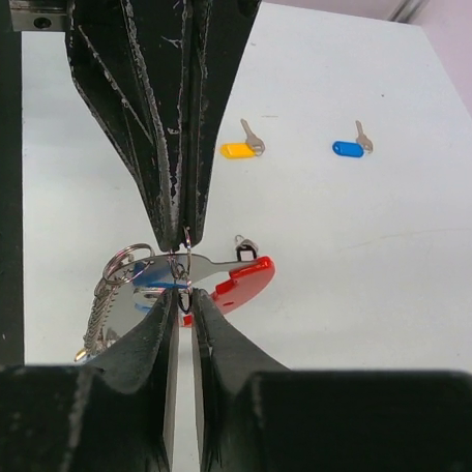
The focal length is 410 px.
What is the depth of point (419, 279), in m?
0.489
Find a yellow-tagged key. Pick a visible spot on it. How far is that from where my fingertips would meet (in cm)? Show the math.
Where the fingertips would meet: at (184, 297), depth ~ 14.9 cm
Yellow-tagged key: at (232, 150), depth ~ 49.9 cm
Ahead = object depth - fingertip depth = 49.9 - 14.9 = 35.0 cm
Right of the fingertips ~ 5.6 cm
Down from the fingertips ~ -14.1 cm
Straight-line distance = sqrt(ahead**2 + right**2 + down**2) = sqrt(35.0**2 + 5.6**2 + (-14.1)**2) = 38.1 cm
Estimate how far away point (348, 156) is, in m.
0.548
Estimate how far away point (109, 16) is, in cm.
12.6
